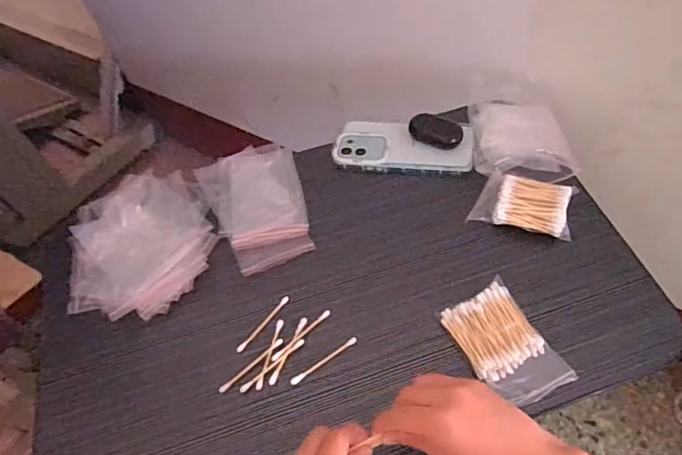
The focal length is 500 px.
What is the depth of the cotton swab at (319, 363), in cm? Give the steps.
Edge pixels: (290, 384), (357, 338)
Physical span across the view ≈ 7.6 cm
Span in the image = √((357 - 290)² + (384 - 338)²) = 81 px
Distance from the camera = focal length · physical span / span in the image = 500 · 7.6 / 81 = 46.9 cm
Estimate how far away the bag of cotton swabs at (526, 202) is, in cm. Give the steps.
Edge pixels: (467, 215), (569, 235)
Physical span across the view ≈ 11.1 cm
Span in the image = √((569 - 467)² + (235 - 215)²) = 104 px
Distance from the camera = focal length · physical span / span in the image = 500 · 11.1 / 104 = 53.4 cm
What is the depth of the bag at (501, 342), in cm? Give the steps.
Edge pixels: (465, 300), (543, 398)
Physical span across the view ≈ 11.5 cm
Span in the image = √((543 - 465)² + (398 - 300)²) = 125 px
Distance from the camera = focal length · physical span / span in the image = 500 · 11.5 / 125 = 46.0 cm
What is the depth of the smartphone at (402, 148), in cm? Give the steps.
Edge pixels: (332, 146), (473, 151)
Physical span across the view ≈ 16.8 cm
Span in the image = √((473 - 332)² + (151 - 146)²) = 141 px
Distance from the camera = focal length · physical span / span in the image = 500 · 16.8 / 141 = 59.6 cm
